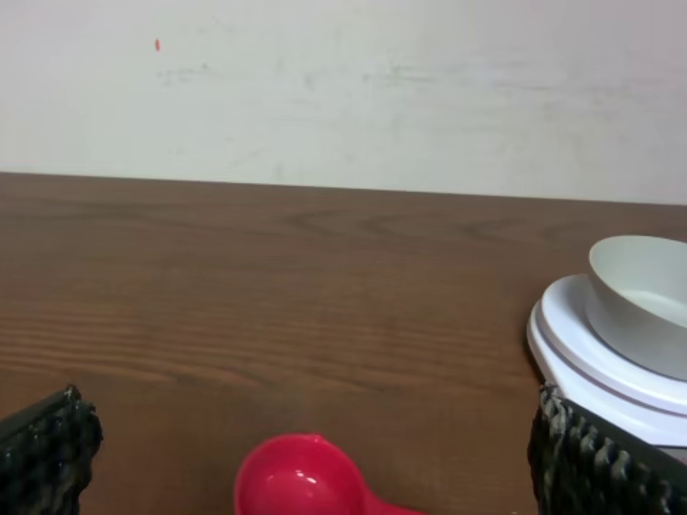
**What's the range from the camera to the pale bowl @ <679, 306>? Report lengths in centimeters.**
It's roughly 35.7 cm from the lens.

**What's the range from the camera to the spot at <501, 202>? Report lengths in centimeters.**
It's roughly 60.7 cm from the lens.

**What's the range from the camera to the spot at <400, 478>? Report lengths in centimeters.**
It's roughly 26.4 cm from the lens.

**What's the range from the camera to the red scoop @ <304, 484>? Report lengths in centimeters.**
It's roughly 24.4 cm from the lens.

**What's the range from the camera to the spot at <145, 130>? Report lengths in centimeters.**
It's roughly 57.3 cm from the lens.

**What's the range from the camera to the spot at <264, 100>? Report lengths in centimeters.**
It's roughly 56.0 cm from the lens.

